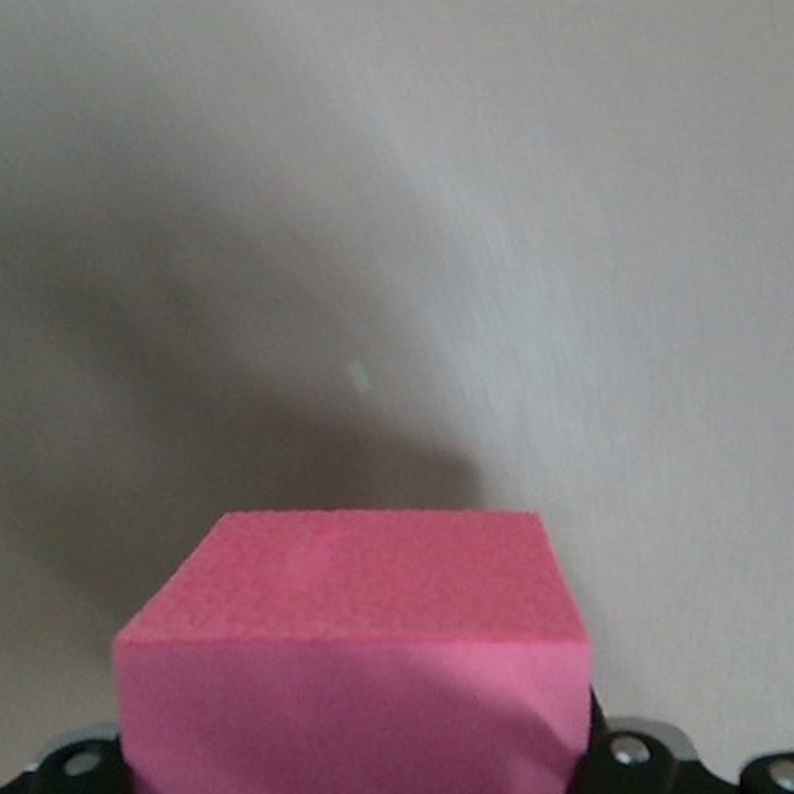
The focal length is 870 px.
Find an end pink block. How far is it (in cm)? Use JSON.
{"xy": [354, 687], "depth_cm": 10.8}
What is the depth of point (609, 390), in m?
0.194
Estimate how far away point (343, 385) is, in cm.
18.7
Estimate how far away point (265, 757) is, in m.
0.109
